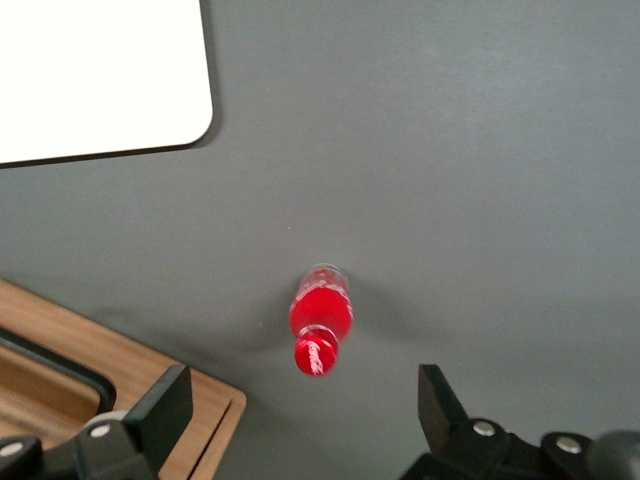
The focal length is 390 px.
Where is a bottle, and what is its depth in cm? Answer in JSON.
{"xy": [321, 314], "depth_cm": 28.5}
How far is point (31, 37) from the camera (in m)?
0.387
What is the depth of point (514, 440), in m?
0.098
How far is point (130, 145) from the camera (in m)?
0.399
